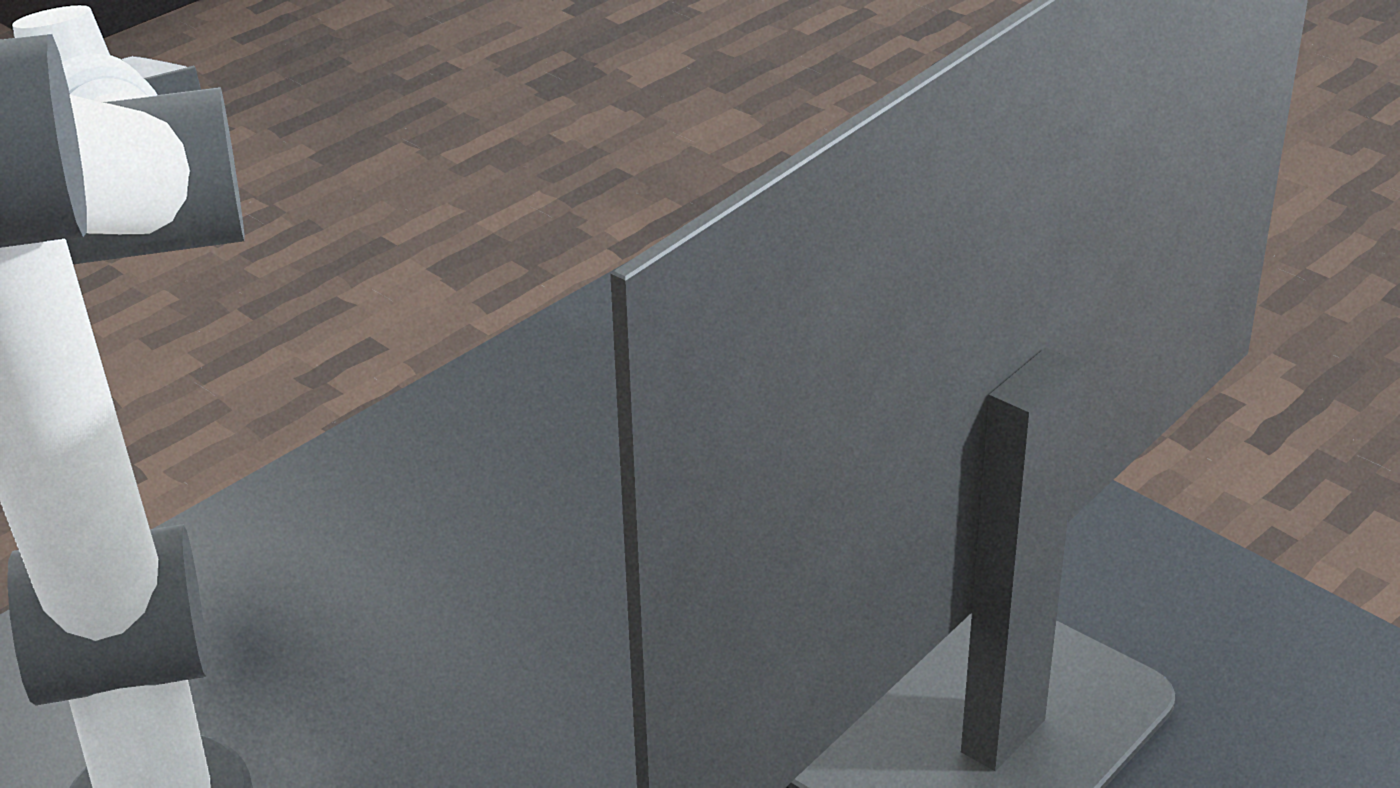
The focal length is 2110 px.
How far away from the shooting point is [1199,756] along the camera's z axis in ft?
4.21

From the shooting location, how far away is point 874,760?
1272 mm

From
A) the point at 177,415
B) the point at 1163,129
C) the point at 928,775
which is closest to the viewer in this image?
the point at 1163,129

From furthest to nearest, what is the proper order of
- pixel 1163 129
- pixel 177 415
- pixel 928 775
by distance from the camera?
pixel 177 415 > pixel 928 775 > pixel 1163 129

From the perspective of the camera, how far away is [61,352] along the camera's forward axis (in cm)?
92.7

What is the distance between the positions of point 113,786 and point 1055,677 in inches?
22.54

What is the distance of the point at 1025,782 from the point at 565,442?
1.494 feet

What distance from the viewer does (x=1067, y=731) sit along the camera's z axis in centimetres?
128.8

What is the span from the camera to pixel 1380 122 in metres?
3.12

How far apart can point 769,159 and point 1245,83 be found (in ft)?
6.08

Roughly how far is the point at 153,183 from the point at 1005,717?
575 millimetres

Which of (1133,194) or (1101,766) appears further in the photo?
(1101,766)

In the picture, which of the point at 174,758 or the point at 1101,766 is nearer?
the point at 174,758

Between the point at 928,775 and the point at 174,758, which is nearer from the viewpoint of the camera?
the point at 174,758

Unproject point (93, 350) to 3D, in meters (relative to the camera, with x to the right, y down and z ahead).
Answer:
(-0.277, -0.020, 0.963)

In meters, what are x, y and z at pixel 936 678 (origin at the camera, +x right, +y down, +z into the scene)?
(0.149, 0.179, 1.327)

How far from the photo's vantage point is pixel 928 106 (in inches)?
37.49

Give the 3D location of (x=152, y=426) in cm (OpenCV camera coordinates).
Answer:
(-66.9, 4.0, 257.6)

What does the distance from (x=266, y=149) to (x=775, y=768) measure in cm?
220.8

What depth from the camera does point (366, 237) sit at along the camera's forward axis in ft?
9.56

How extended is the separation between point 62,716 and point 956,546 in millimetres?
581

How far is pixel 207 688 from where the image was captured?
134.6 cm

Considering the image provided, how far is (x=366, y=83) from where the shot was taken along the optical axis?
3.27 metres
